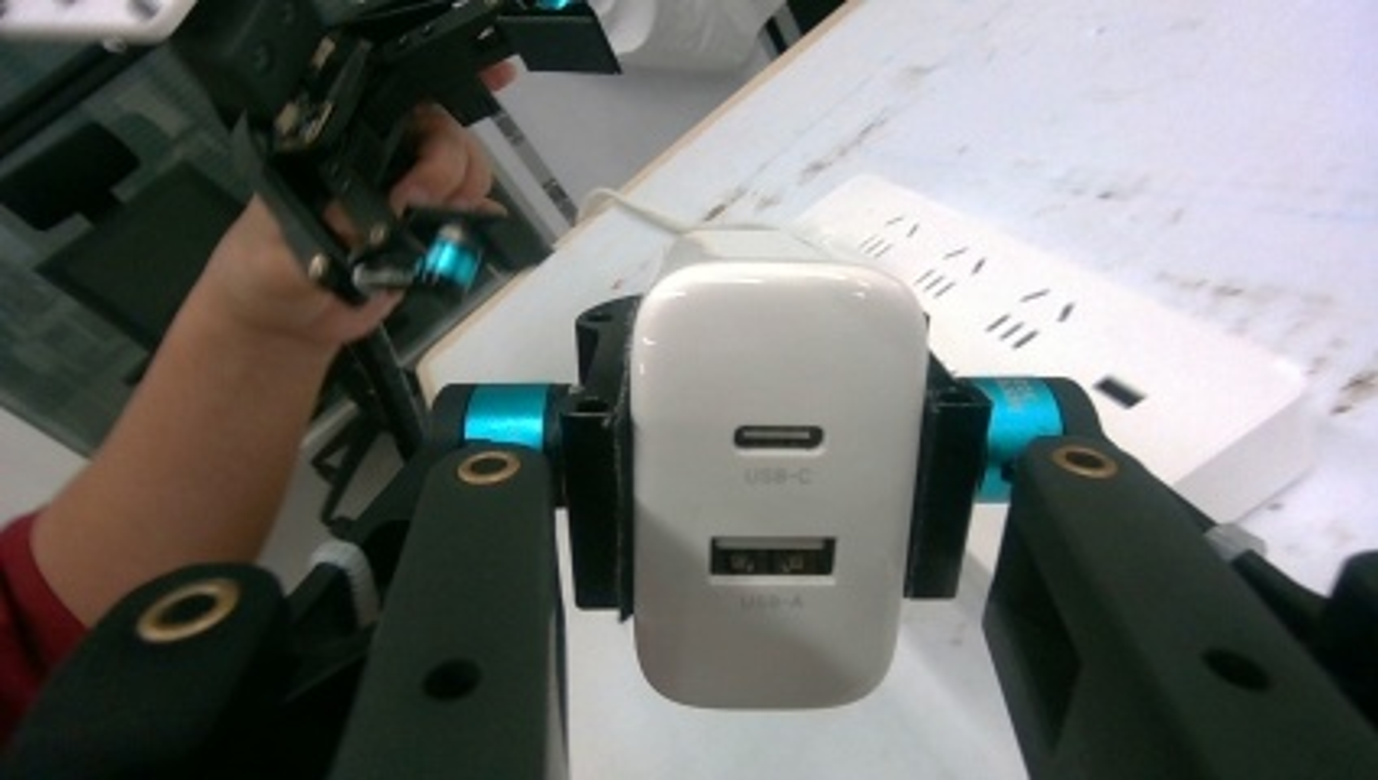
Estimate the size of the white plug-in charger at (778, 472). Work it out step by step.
Actual size ≈ 5.8 cm
Edge pixels: (778, 251), (778, 706)
Apparent size = 706 − 251 = 455 px
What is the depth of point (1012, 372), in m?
0.206
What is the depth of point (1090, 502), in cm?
6.8
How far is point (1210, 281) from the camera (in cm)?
22.7
